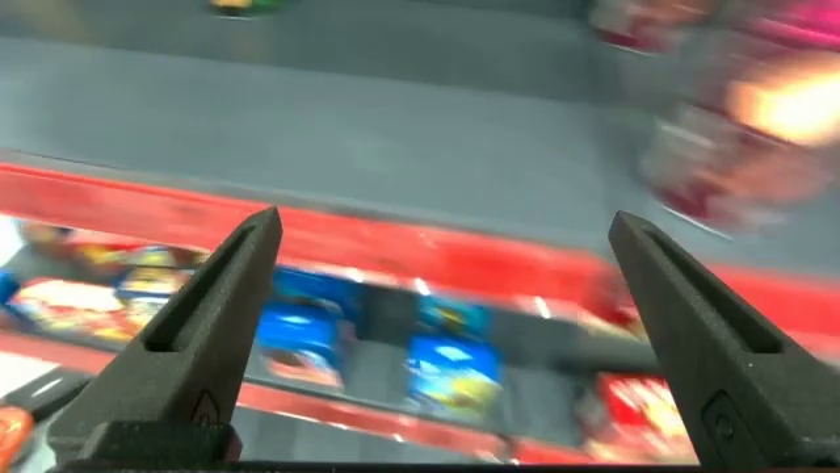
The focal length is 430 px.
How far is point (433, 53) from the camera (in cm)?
40.4
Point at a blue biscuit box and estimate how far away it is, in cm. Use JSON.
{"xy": [453, 363], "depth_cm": 44.1}
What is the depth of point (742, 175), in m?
0.237
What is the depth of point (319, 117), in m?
0.337
